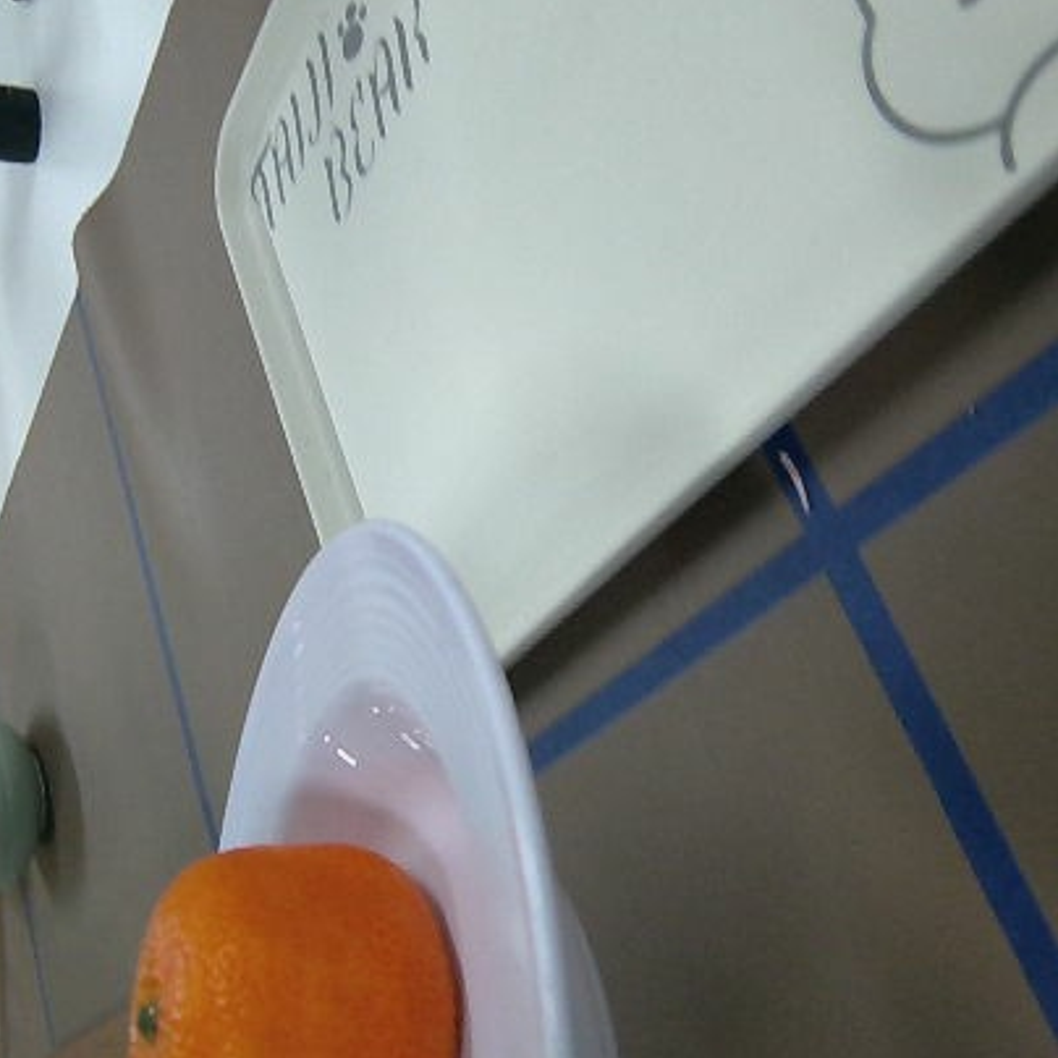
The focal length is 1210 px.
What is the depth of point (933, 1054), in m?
0.255
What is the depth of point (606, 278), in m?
0.323
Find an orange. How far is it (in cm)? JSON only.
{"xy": [294, 1009], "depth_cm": 17.4}
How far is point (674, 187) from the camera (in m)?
0.300
